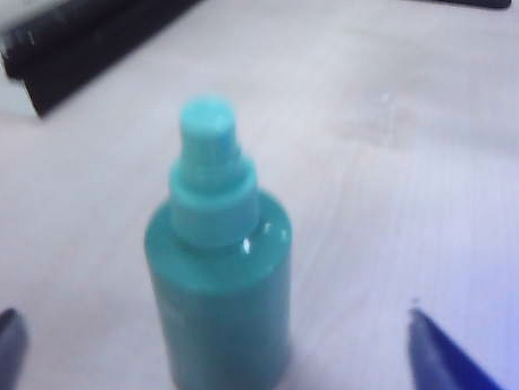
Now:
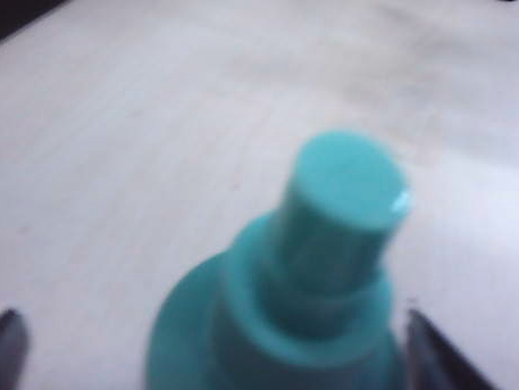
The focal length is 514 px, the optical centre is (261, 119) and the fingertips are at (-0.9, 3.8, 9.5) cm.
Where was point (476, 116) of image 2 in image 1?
[448, 107]
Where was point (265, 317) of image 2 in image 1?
[183, 188]
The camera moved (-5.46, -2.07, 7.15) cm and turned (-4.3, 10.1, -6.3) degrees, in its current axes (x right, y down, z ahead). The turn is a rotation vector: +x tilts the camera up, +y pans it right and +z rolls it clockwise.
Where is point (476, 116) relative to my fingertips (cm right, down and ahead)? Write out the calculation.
Match in image 1: (448, 107)
Lens distortion: small
Without the rotation = (448, 107) rotated by (4.3, -10.1, 6.3) degrees = (353, 85)
Disparity in x = 353 - 476 = -123 px
Pixels from centre = 353 - 261 = 92 px
Depth = (focal length · move right - pixels from centre · move ahead) / disparity = (514 · (-5.46) - 92 · 7.15) / (-123) = (-2806.44 - 657.8) / (-123) = -3464.24 / (-123) = 28.2 cm
Right of the camera = (x - centre x) · depth / focal length = (476 - 261) · 28.2 / 514 = 11.8 cm
Down from the camera = (y - centre y) · depth / focal length = (116 - 119) · 28.2 / 514 = -0.2 cm
From the fingertips = (right, down, depth) - fingertips = (11.8, -0.2, 28.2) - (-0.9, 3.8, 9.5) = (12.7, -4.0, 18.7) cm
Between the fingers? no
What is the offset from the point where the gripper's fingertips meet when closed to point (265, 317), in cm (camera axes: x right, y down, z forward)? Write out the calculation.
Match in image 1: (183, 188)
Lens distortion: small
Without the rotation = (183, 188) rotated by (4.3, -10.1, 6.3) degrees = (82, 137)
Disparity in x = 82 - 265 = -183 px
Pixels from centre = 82 - 261 = -179 px
Depth = (focal length · move right - pixels from centre · move ahead) / disparity = (514 · (-5.46) - (-179) · 7.15) / (-183) = (-2806.44 - (-1279.85)) / (-183) = -1526.59 / (-183) = 8.3 cm
Right of the camera = (x - centre x) · depth / focal length = (265 - 261) · 8.3 / 514 = 0.1 cm
Down from the camera = (y - centre y) · depth / focal length = (317 - 119) · 8.3 / 514 = 3.2 cm
From the fingertips = (right, down, depth) - fingertips = (0.1, 3.2, 8.3) - (-0.9, 3.8, 9.5) = (1.0, -0.6, -1.2) cm
Between the fingers? maybe
